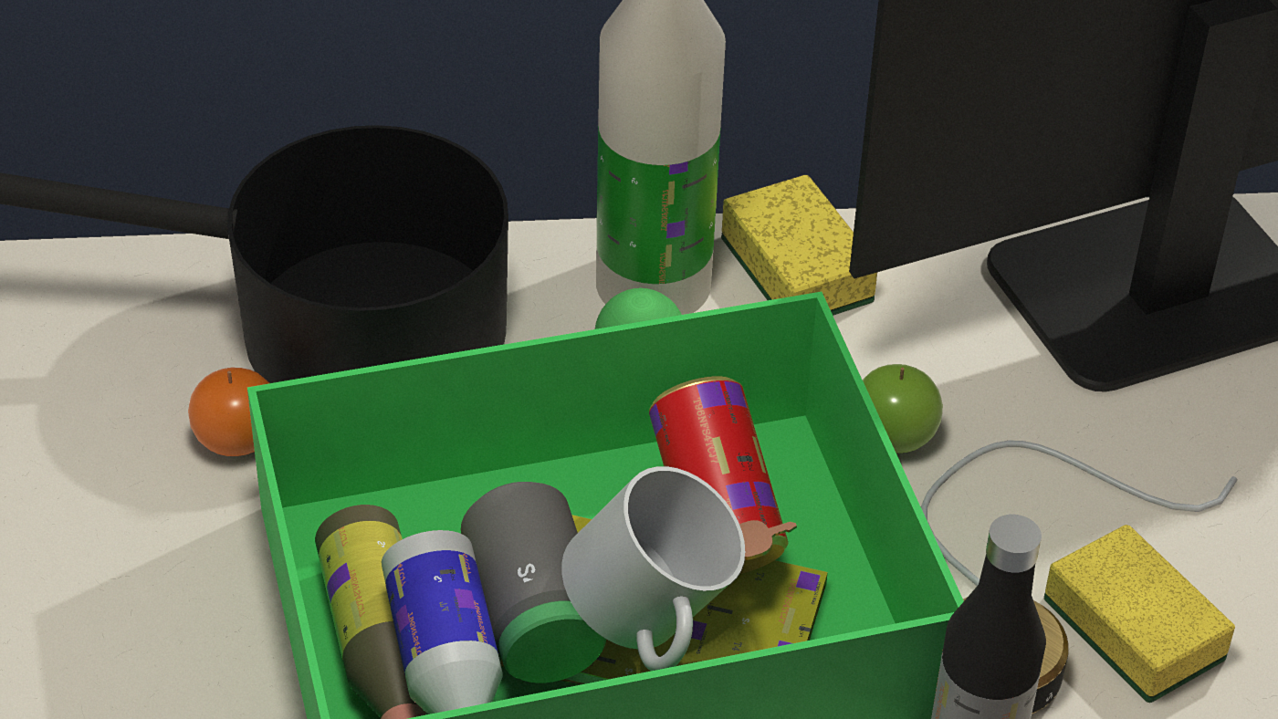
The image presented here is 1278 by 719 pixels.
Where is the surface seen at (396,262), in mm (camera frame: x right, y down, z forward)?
(-185, -74, 1986)

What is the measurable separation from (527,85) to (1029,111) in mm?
616

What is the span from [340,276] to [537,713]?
52.8cm

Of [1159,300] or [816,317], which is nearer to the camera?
[816,317]

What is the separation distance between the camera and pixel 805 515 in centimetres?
181.2

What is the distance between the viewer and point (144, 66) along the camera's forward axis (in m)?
2.23

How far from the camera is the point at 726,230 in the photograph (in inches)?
78.91

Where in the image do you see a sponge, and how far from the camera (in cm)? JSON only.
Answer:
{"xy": [1138, 612], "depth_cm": 171.3}

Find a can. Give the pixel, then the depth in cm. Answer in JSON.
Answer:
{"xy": [718, 450], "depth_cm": 171.8}

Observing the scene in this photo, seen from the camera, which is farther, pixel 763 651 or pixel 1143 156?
pixel 1143 156

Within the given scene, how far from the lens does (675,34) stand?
1780mm

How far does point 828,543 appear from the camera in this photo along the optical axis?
5.886ft

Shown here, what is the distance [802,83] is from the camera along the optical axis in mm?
2305

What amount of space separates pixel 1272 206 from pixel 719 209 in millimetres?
546

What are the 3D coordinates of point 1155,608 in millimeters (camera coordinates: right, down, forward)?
(341, 164, 1716)

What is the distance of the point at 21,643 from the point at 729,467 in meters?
0.48

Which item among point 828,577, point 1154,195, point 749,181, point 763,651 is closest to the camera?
point 763,651

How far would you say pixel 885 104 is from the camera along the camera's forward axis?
5.670 feet

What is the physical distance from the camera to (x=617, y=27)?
1.80m
